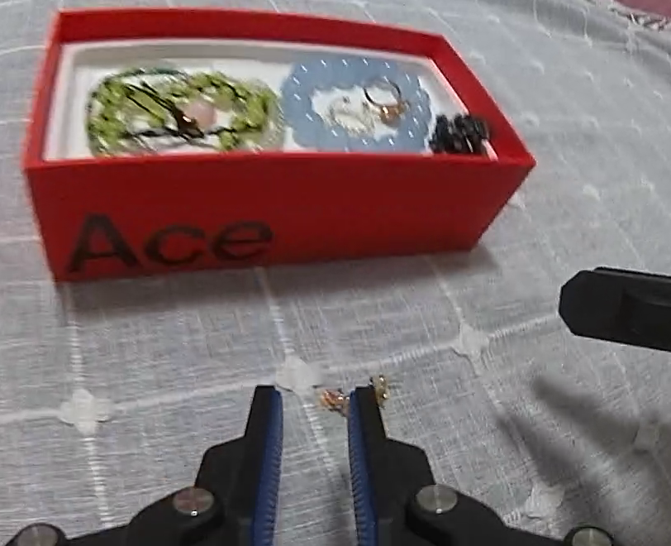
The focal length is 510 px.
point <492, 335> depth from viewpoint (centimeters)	19.9
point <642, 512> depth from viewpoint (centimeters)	16.7
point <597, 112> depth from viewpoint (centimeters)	36.3
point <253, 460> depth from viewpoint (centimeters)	8.9
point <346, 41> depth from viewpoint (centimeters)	21.6
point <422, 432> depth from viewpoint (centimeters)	16.9
